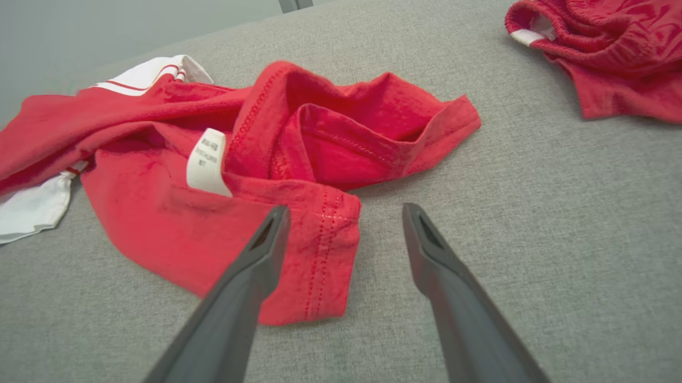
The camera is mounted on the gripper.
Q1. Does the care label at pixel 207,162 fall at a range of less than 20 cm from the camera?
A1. Yes.

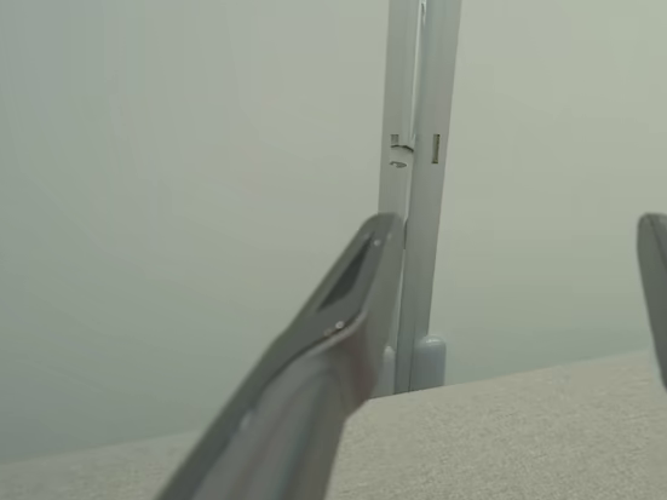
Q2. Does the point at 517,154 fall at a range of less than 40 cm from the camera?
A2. No.

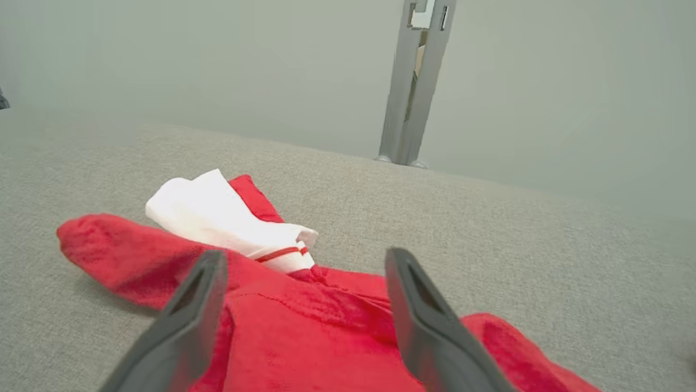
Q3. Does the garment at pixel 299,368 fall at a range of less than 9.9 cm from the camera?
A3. No.

